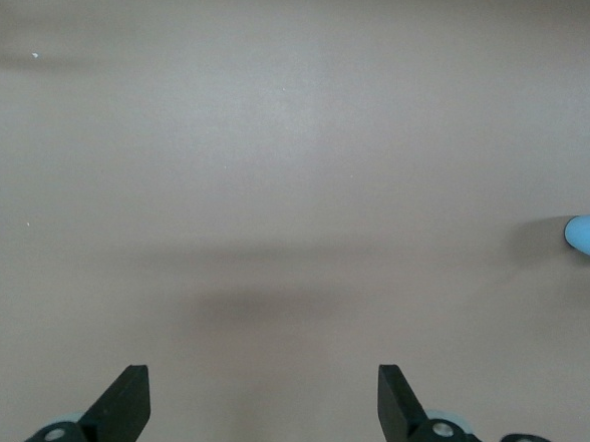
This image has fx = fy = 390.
Question: How far is the point at <84, 57> from me, looking through this camera?
Answer: 543 mm.

Question: So how far is the point at <50, 139> from the point at <387, 189>?
Answer: 508 mm.

Question: If you measured straight from the point at <191, 377> to the point at <220, 31> with a ruler, what would you get?
Answer: 542 mm.

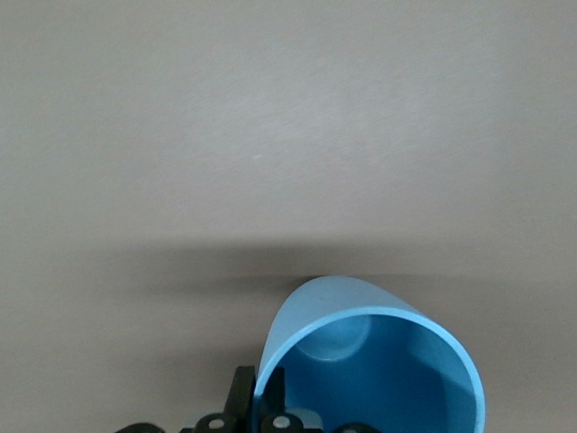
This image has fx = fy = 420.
Question: How far is the point at <110, 361> from me, looking through this camera?
Answer: 240 mm.

Question: So how far is the point at <197, 160> from the point at <110, 361>?
Answer: 130 mm.

Question: If you measured straight from the point at <354, 194> to the point at <195, 98> with a ruler, what would you get?
Answer: 99 mm.

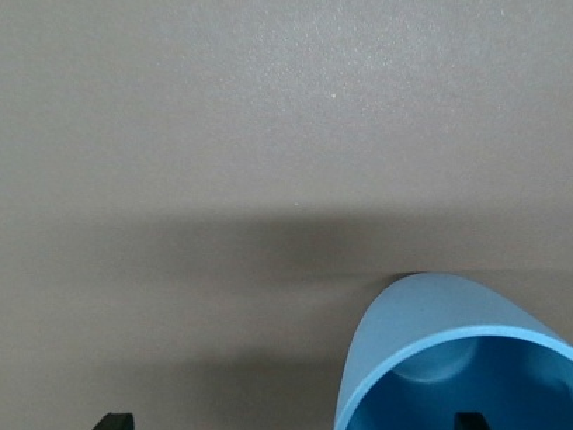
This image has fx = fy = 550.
Question: How far is the point at <485, 10> from me, looking through this camera?
Answer: 207 mm.

Question: So how far is the point at <152, 42> from the point at <176, 308>?
Answer: 112 mm.

Question: If you measured straight from the point at <84, 83> to the point at <485, 10> with a ruler, what would you get?
Answer: 163 mm.

